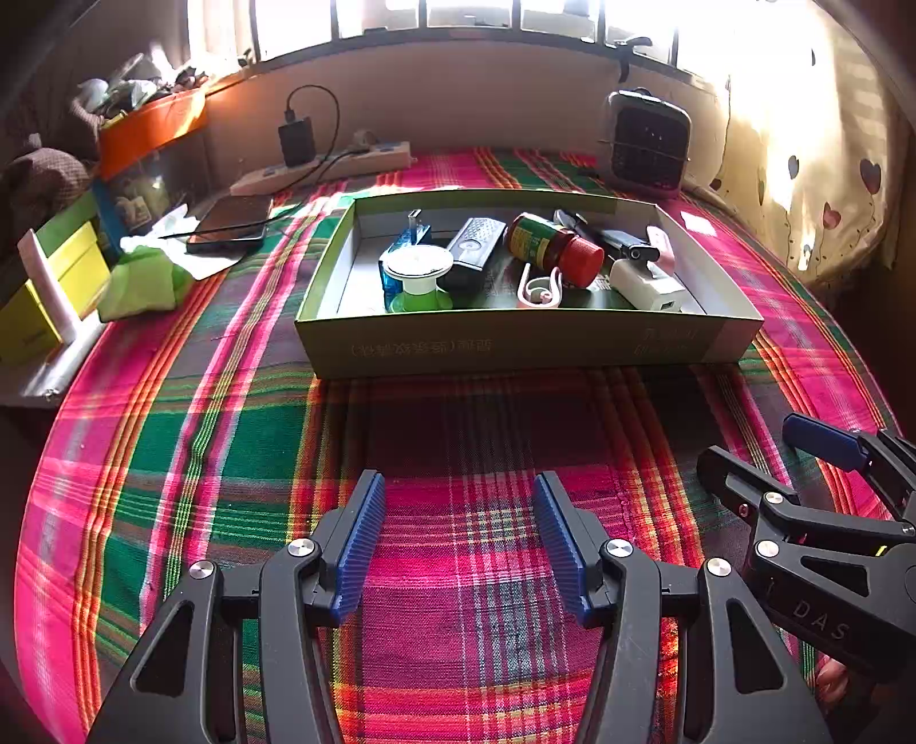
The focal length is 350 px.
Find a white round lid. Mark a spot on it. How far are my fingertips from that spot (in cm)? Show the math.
Where the fingertips would meet: at (456, 481), depth ~ 13.1 cm
White round lid: at (411, 262), depth ~ 16.0 cm
Ahead = object depth - fingertip depth = 16.0 - 13.1 = 2.9 cm
Right of the fingertips ~ -2.1 cm
Down from the fingertips ~ -9.5 cm
Distance = sqrt(ahead**2 + right**2 + down**2) = sqrt(2.9**2 + (-2.1)**2 + (-9.5)**2) = 10.2 cm
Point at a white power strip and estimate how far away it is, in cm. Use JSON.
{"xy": [386, 156], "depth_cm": 37.0}
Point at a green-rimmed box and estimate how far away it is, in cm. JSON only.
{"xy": [348, 334], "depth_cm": 13.7}
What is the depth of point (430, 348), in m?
0.146
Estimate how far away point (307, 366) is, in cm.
16.6
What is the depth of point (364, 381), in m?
0.158
